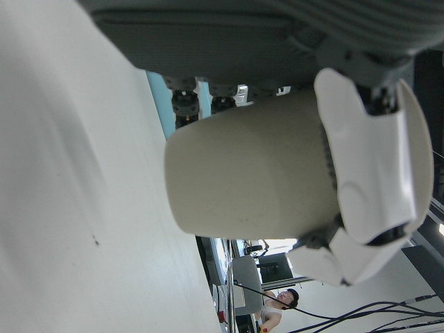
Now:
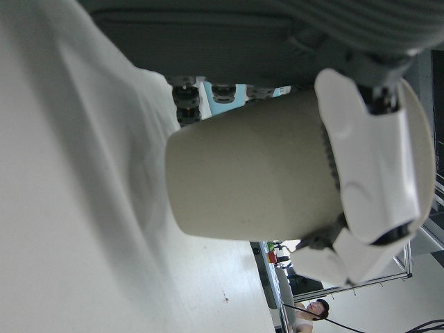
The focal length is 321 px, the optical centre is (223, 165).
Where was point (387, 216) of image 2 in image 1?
moved
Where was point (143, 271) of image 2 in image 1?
out of view
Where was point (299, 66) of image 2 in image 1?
on the gripper
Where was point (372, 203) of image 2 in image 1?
moved
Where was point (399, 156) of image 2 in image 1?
moved
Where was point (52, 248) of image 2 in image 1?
out of view
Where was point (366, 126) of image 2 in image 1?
moved
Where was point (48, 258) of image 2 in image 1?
out of view
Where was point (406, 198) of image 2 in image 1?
moved
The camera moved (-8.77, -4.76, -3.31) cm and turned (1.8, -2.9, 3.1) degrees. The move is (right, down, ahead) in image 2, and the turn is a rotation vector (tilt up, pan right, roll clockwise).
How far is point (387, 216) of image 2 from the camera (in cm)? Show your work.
Same point in image 1: it moved, so can't triangulate
Depth by eye ≈ 7.9 cm
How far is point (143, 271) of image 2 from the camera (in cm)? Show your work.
Same point in image 1: out of view, so can't triangulate
Depth by eye ≈ 13.8 cm
